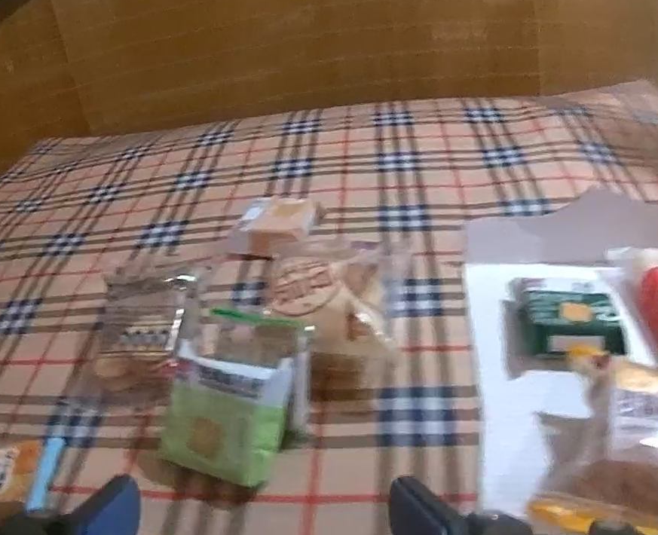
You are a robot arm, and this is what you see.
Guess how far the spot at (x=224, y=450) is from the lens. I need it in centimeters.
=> approximately 24.2 cm
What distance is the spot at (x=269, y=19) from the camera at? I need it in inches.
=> approximately 30.7 in
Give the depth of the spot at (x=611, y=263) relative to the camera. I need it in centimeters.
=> approximately 34.8 cm
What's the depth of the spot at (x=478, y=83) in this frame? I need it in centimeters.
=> approximately 85.0 cm
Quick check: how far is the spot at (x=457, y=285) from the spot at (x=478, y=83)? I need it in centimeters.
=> approximately 59.9 cm
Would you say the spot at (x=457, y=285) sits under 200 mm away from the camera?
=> no
